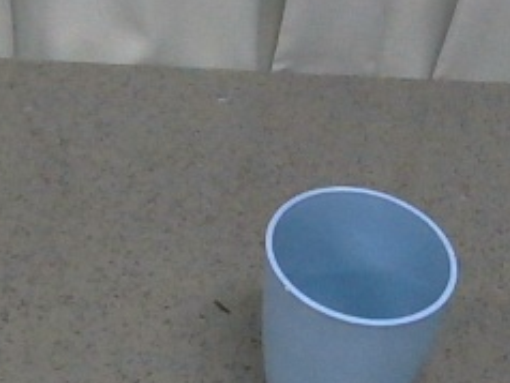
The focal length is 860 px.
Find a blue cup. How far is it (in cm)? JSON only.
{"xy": [361, 281], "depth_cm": 40.4}
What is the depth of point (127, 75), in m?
0.647
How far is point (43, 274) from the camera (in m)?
0.471
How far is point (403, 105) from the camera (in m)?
0.637
